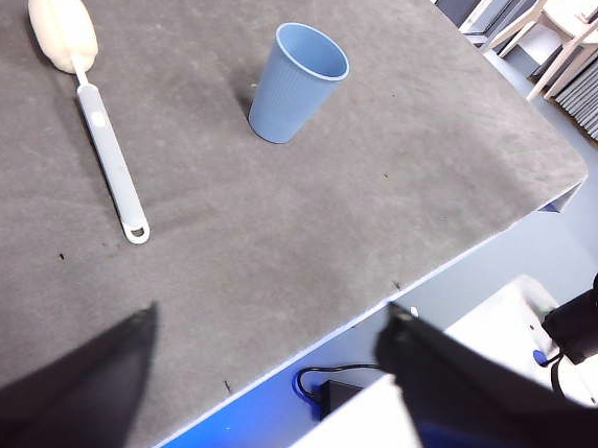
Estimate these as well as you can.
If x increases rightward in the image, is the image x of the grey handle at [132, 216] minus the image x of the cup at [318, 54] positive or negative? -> negative
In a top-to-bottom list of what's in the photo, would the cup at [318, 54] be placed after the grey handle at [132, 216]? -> no
